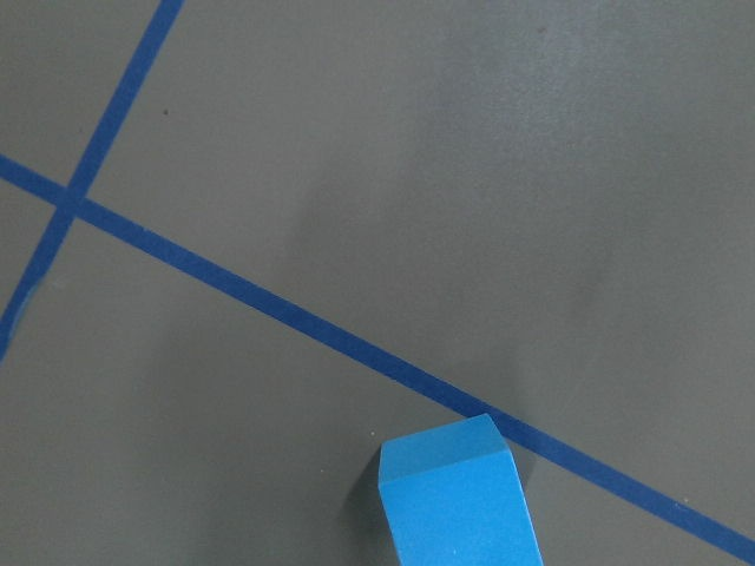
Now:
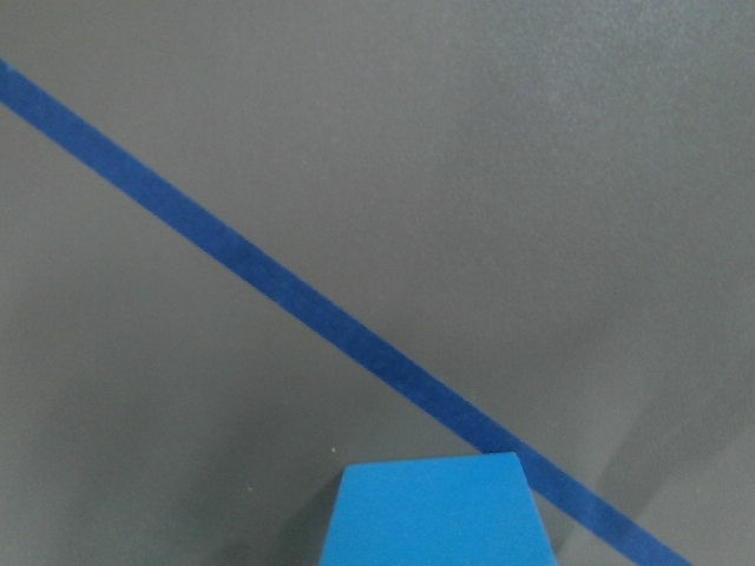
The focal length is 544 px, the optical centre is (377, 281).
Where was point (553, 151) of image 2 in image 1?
[471, 225]
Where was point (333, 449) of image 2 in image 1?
[372, 433]
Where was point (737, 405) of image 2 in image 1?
[617, 358]
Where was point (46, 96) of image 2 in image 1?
[169, 241]
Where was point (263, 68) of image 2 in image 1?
[297, 206]
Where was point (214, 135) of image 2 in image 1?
[272, 247]
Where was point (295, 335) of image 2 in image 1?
[337, 361]
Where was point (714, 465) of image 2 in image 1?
[613, 399]
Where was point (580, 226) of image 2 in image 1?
[496, 265]
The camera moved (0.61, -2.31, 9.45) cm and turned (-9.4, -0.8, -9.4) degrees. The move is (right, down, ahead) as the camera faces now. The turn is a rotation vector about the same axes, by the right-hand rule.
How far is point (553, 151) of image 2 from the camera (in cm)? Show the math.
Same point in image 1: (471, 225)
Lens distortion: small
Without the rotation = (471, 225) rotated by (9.4, 0.8, 9.4) degrees = (497, 150)
Parallax in x = 497 − 553 = -56 px
Pixels from centre = 497 − 377 = 120 px
Depth = (focal length × move right − pixels from centre × move ahead) ÷ parallax = (544 × 0.61 − 120 × 9.45) ÷ (-56) = (331.84 − 1134) ÷ (-56) = -802.16 ÷ (-56) = 14.3 cm
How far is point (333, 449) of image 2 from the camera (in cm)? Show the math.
Same point in image 1: (372, 433)
Lens distortion: small
Without the rotation = (372, 433) rotated by (9.4, 0.8, 9.4) degrees = (363, 338)
Parallax in y = 338 − 449 = -111 px
Pixels from centre = 338 − 281 = 57 px
Depth = (focal length × move down − pixels from centre × move ahead) ÷ parallax = (544 × (-2.31) − 57 × 9.45) ÷ (-111) = (-1256.64 − 538.65) ÷ (-111) = -1795.29 ÷ (-111) = 16.2 cm
